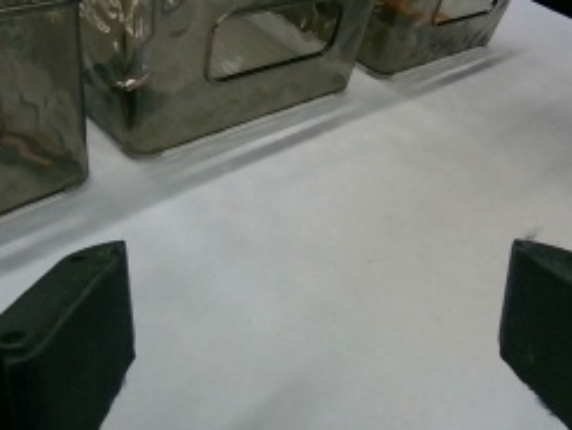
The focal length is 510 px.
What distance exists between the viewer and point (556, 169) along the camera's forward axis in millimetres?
298

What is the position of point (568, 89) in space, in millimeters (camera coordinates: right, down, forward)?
(213, -94, 387)

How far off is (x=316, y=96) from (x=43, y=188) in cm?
15.9

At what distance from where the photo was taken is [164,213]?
207 millimetres

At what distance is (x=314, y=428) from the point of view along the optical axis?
0.152m

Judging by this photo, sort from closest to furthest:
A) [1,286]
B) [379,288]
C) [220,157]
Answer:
[1,286] < [379,288] < [220,157]

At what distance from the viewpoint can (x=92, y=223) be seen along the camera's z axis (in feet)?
0.640

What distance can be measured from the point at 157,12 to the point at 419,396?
0.530ft

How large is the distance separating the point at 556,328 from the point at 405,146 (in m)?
0.209

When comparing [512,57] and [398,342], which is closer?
[398,342]

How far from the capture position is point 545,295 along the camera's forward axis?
3.28 inches

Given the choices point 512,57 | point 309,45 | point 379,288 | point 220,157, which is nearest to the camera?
point 379,288

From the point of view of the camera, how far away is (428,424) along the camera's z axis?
6.33 inches

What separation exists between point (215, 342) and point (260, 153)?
11.1cm

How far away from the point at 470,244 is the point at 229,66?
17.0cm

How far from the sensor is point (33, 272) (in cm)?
17.3

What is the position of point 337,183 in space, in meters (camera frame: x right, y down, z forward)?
(0.025, -0.015, 0.245)

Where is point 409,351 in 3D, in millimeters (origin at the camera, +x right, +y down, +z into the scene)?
(44, 49, 180)

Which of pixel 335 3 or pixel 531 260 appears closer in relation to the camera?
pixel 531 260

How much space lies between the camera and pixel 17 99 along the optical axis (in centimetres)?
16.3

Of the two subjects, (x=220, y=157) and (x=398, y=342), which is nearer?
(x=398, y=342)

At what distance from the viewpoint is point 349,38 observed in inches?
10.95

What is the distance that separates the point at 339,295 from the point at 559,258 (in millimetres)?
114
